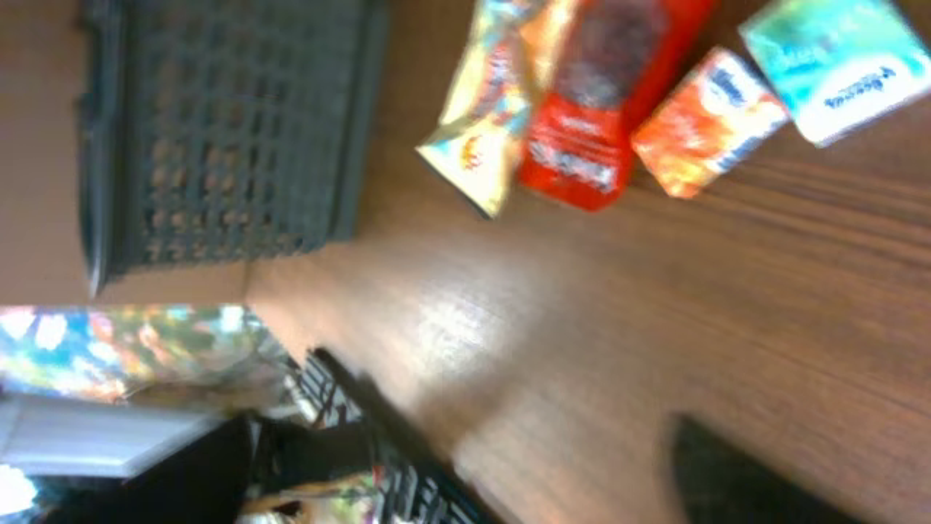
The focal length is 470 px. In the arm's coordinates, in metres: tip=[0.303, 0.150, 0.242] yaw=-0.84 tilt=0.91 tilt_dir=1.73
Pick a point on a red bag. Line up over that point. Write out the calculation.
Red bag: at (632, 37)
Where the gripper would land: (789, 327)
Offset right in the image ~ -0.079 m
Offset up in the image ~ 0.183 m
Image right, in the arm's axes = (cos(yaw), sin(yaw)) = (cos(-0.84), sin(-0.84)) = (0.667, -0.745)
Image up, in the arm's axes = (-sin(yaw), cos(yaw)) = (0.745, 0.667)
Move = offset right * image right + offset up * image up = -0.079 * (0.667, -0.745) + 0.183 * (0.745, 0.667) = (0.084, 0.181) m
Goal = tip + move = (0.303, 0.150) + (0.084, 0.181) = (0.387, 0.331) m
Length of the move = sqrt(0.084**2 + 0.181**2) = 0.200 m
Lined up before moving (within 0.02 m)? 0.200 >= 0.02, so no
